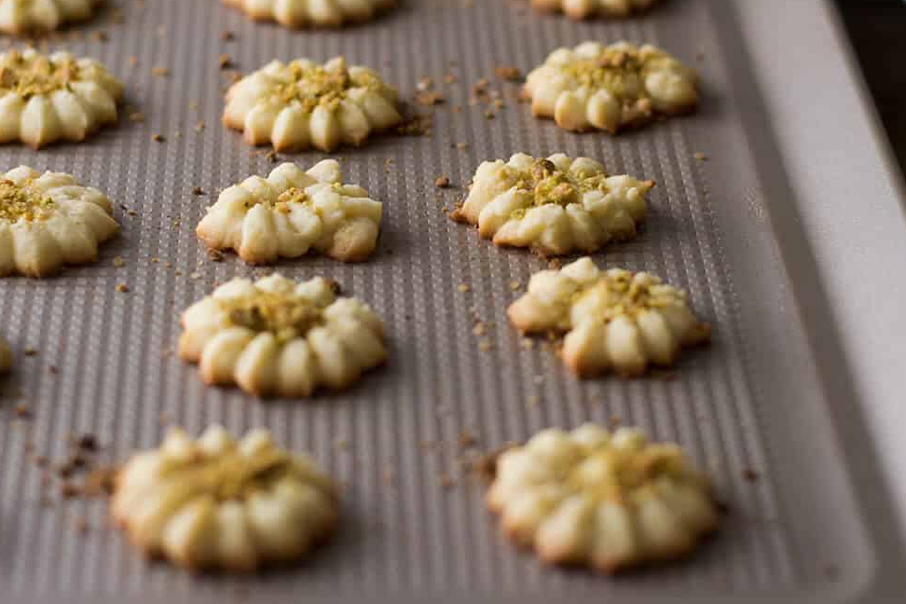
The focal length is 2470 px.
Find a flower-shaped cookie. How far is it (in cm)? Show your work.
Pixel: (225, 501)
Opposite edges: (113, 496), (336, 506)
Apparent span = √((336 - 113)² + (506 - 496)²) = 223 px
Physical span ≈ 4.2 cm
Distance from the camera = focal length · physical span / apparent span = 2470 · 4.2 / 223 = 46.5 cm
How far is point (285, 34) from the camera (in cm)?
63.4
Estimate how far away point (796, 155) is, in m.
0.582
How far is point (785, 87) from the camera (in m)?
0.607
